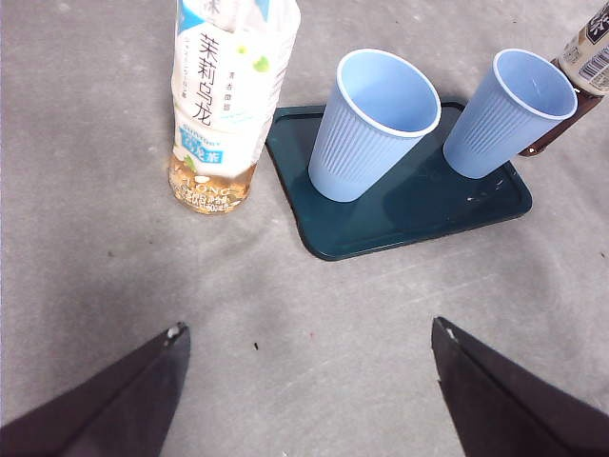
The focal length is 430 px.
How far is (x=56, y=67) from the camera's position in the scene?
368mm

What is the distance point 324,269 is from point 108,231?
0.166 metres

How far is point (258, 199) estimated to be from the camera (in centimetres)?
36.7

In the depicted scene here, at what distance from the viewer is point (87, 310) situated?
0.286 meters

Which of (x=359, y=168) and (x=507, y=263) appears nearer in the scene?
(x=359, y=168)

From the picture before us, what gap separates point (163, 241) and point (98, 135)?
0.351 ft

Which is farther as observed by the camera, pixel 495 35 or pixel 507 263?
pixel 495 35

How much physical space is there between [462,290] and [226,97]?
0.266 meters

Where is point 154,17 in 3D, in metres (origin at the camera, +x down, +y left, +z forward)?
(-0.210, 0.156, 0.431)

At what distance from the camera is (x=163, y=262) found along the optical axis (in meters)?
0.317

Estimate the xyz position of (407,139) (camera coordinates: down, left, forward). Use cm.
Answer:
(-6.3, -6.7, 30.2)

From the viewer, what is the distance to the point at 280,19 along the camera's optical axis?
0.231 m

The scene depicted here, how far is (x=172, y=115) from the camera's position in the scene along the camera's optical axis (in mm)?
381

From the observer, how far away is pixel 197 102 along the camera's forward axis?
0.247 m

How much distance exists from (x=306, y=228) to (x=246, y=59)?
16.6 centimetres

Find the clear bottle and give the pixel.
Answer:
[229, 95]

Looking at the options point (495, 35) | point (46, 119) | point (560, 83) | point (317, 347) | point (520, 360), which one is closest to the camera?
point (317, 347)

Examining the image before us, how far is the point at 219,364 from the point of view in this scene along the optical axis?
29.5 cm
